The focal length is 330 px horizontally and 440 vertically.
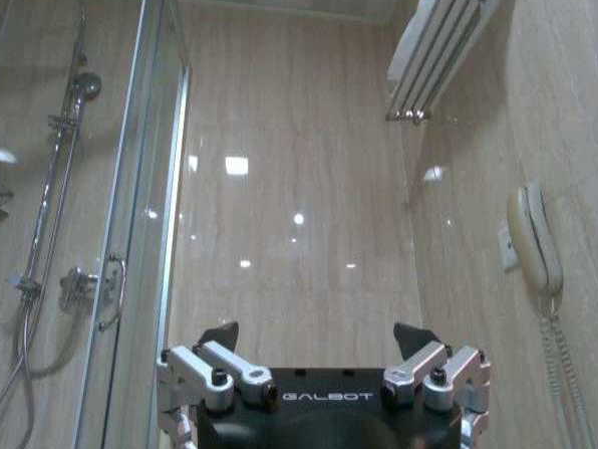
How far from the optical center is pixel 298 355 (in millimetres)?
1352

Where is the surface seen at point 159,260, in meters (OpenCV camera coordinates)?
(-0.562, 0.109, 1.304)

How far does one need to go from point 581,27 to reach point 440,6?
375 mm

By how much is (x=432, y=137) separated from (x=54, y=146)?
1656 mm

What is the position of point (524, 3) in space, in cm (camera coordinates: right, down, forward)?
(63.4, -46.6, 91.0)

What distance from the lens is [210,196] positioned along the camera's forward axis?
1.480 meters

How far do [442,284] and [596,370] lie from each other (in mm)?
609

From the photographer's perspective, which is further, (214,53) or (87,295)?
(214,53)

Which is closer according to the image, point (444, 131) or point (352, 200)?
point (444, 131)

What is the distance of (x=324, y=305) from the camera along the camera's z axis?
1425 millimetres

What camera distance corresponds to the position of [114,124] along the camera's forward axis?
150.7 cm

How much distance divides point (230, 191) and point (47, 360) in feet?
2.784

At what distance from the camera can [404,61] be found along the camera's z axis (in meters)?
1.187

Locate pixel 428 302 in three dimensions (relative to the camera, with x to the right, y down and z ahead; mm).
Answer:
(559, 253, 1398)

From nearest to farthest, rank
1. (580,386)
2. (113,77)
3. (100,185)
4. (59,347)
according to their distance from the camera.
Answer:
(580,386) → (59,347) → (100,185) → (113,77)

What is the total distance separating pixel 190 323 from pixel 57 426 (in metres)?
0.511

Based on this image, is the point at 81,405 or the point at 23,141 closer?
the point at 81,405

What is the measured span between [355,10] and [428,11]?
931 mm

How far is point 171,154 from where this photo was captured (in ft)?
4.765

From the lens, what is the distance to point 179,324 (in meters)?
1.318

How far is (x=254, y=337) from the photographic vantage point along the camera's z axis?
1348mm

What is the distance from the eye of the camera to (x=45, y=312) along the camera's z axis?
1.260 meters

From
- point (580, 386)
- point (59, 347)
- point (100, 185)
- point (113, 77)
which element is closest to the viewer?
point (580, 386)
